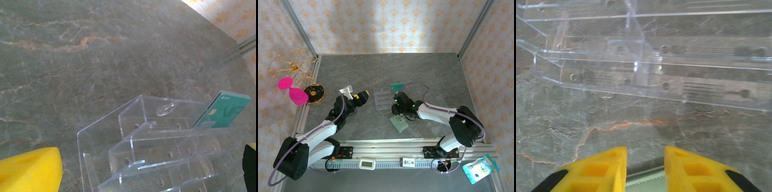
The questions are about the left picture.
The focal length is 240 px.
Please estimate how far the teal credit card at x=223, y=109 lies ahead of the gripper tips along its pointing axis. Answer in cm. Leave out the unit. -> 15.8
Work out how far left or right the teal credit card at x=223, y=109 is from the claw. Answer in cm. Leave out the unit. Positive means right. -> +8.0
